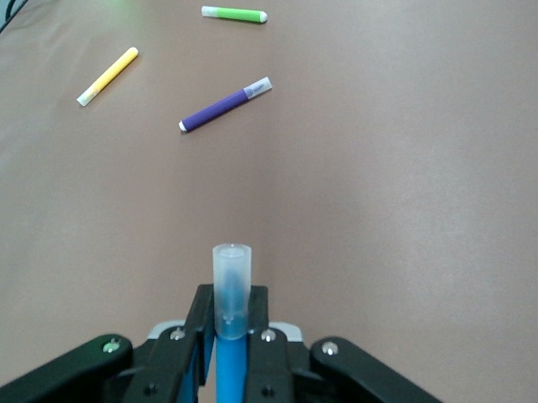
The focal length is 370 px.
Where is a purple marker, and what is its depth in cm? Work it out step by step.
Pixel: (260, 87)
Endpoints: (180, 128), (270, 82)
Apparent span = √((270 - 180)² + (128 - 82)²) = 101 px
Actual span ≈ 13.2 cm
Distance = focal length · actual span / apparent span = 370 · 13.2 / 101 = 48.4 cm
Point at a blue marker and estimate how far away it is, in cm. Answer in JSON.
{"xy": [230, 257], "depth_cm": 14.2}
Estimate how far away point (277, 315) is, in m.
0.33
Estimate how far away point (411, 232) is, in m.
0.33
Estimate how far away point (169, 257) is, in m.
0.39
